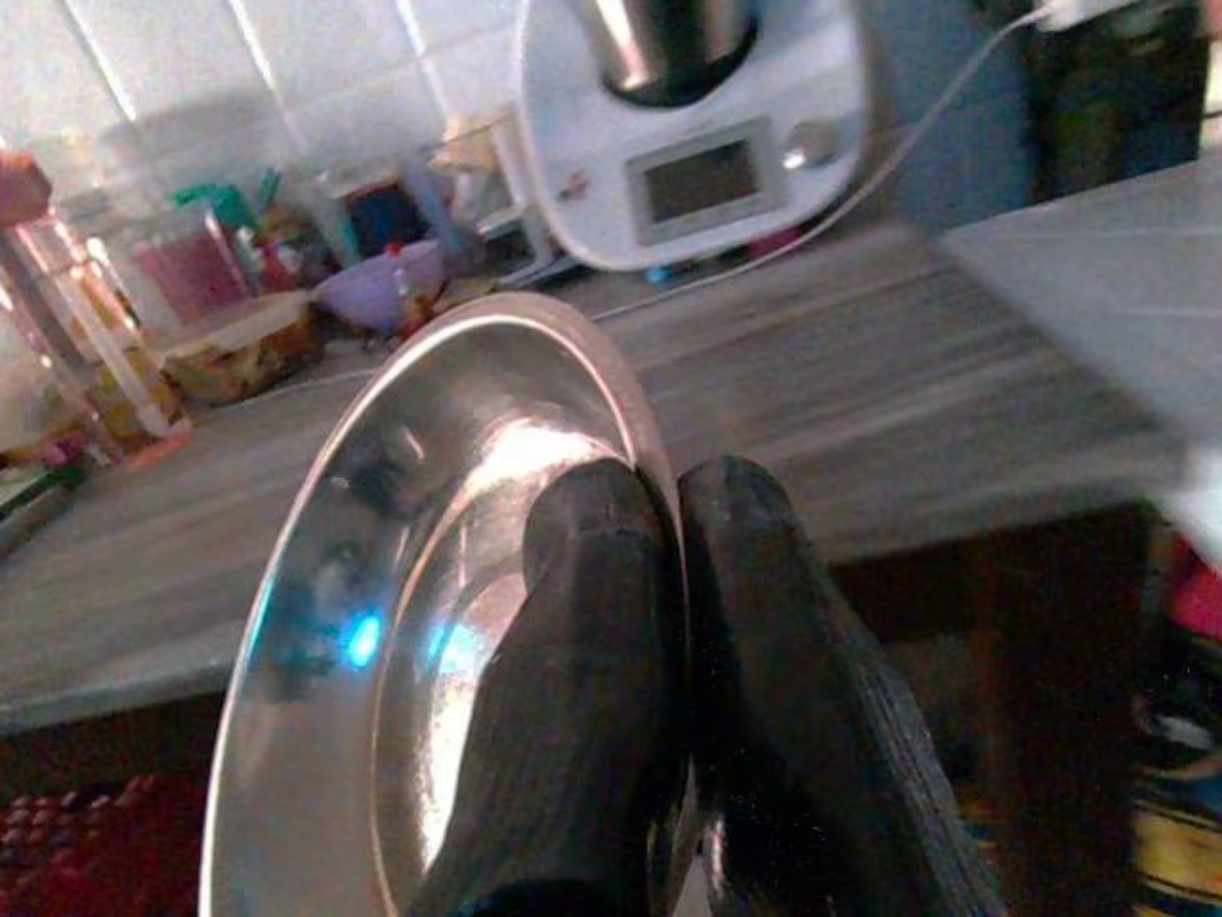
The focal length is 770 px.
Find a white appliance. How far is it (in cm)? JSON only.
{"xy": [642, 186], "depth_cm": 62.3}
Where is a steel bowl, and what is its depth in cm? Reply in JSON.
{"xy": [392, 591], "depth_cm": 19.7}
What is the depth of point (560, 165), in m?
0.653
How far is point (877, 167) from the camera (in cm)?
58.4
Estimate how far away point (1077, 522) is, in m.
0.263
